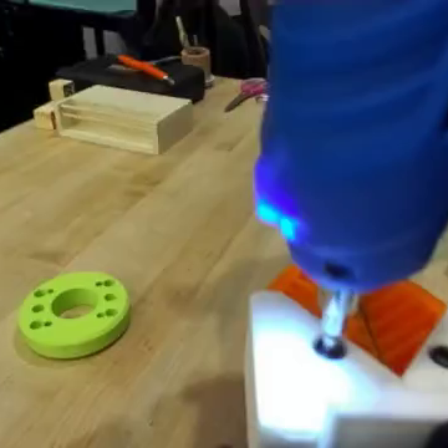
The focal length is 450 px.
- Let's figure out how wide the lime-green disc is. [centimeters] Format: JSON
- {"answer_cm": 8.7}
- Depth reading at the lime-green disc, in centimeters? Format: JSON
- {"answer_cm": 34.5}
